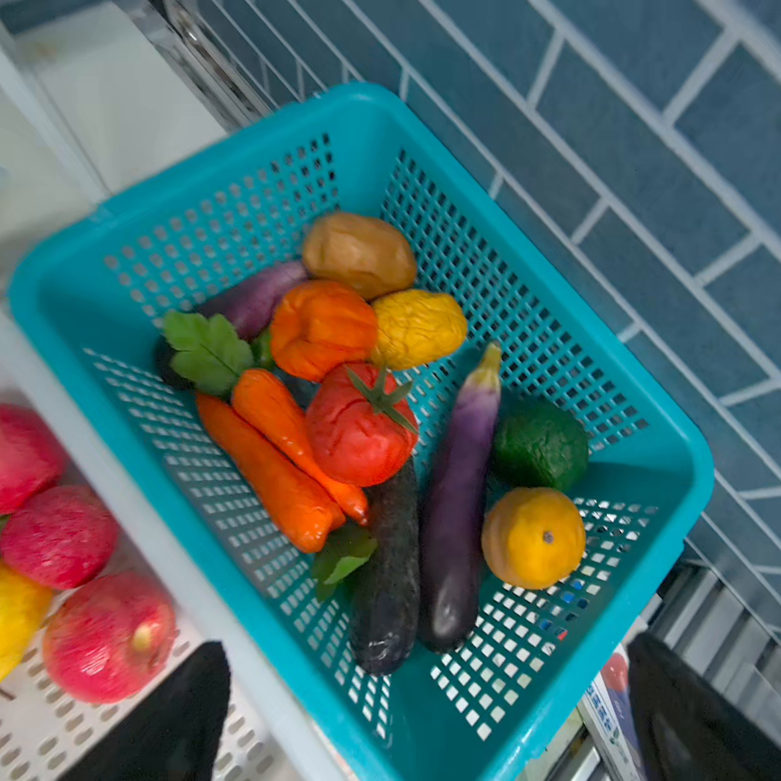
What's the approach-axis offset to the tomato seen at column 362, row 431 from the fingertips? [cm] 16.6 centimetres.
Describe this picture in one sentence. A teal plastic basket holds fake-looking vegetables and fruit, including a tomato, carrots and eggplants, next to a white basket of red and yellow fruit and a blue-gray brick-patterned wall.
Which is nearer the gripper: the cucumber seen at column 386, row 583, or the teal basket seen at column 224, row 221? The cucumber.
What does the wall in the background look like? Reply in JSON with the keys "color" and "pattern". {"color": "blue-gray", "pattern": "bricks or tiles with pale lines between them"}
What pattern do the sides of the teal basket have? The sides have a grid of small holes.
